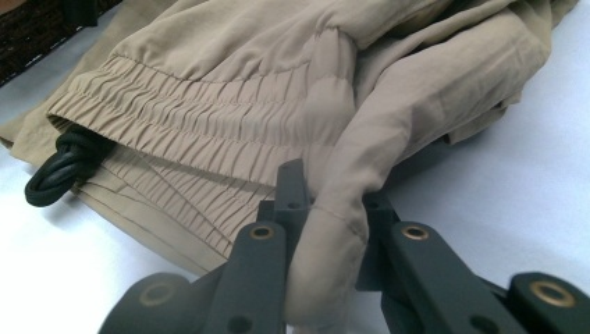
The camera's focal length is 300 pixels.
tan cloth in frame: yes
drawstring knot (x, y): column 66, row 167
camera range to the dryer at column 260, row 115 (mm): not in this picture
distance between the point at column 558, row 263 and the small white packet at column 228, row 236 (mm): no small white packet in view
